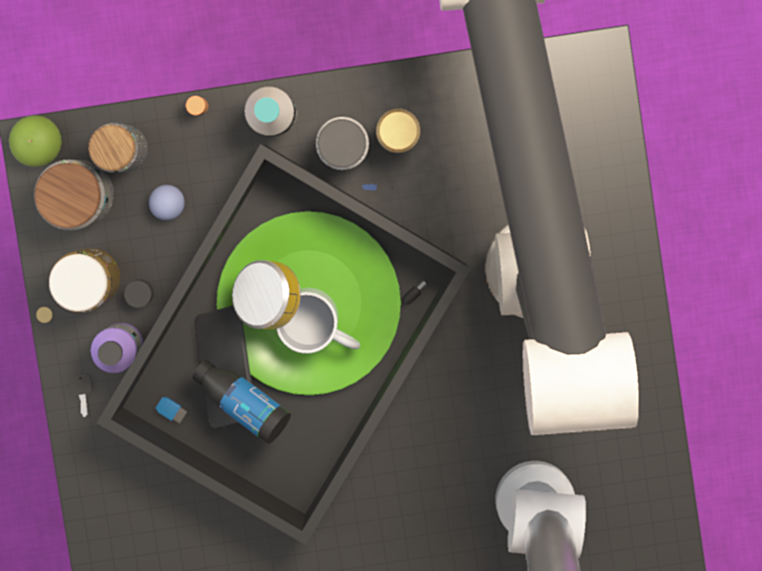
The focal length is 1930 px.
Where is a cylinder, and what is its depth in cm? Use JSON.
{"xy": [196, 106], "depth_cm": 243.2}
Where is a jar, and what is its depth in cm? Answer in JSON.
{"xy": [84, 280], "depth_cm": 237.5}
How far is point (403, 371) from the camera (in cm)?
238.5
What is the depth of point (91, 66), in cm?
339.0
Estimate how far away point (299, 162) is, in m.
2.49
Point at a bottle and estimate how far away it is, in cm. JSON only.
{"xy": [270, 111], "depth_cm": 231.0}
